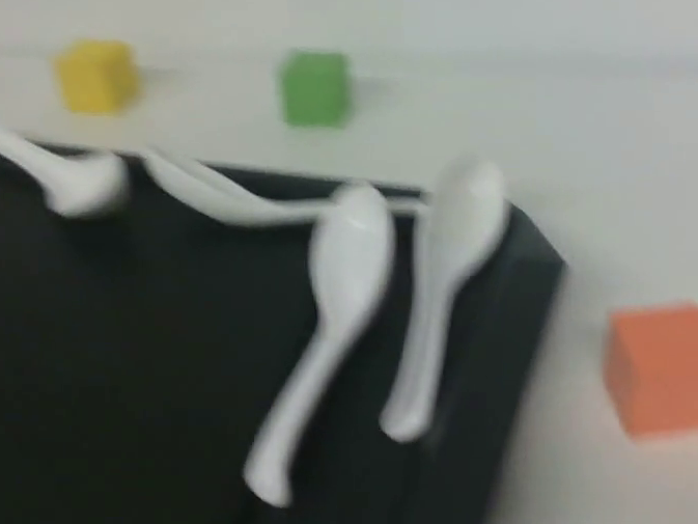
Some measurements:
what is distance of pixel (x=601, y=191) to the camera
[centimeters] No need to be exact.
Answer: ~46cm
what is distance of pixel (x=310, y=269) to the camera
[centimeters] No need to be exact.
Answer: ~42cm
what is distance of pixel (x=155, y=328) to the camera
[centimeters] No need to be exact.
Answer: ~40cm
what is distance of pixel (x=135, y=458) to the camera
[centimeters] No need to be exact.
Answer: ~34cm
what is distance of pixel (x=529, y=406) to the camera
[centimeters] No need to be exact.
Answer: ~34cm
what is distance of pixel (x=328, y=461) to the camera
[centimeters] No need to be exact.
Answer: ~33cm
